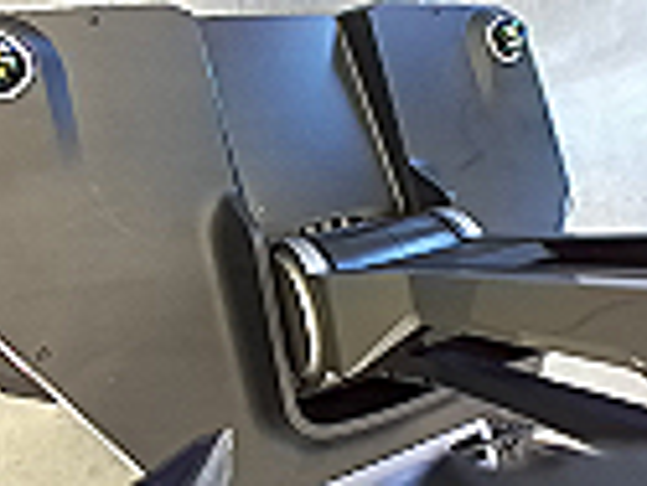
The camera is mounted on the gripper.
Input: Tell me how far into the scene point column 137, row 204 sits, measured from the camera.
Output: 15.3 in
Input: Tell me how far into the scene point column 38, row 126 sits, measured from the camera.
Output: 14.5 in
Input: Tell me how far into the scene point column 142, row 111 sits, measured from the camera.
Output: 15.8 in
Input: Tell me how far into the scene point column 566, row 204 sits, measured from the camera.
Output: 23.5 in
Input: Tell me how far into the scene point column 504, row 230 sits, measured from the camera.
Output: 21.7 in
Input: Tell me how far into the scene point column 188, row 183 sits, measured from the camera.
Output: 16.0 in
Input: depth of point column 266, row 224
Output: 18.0 in
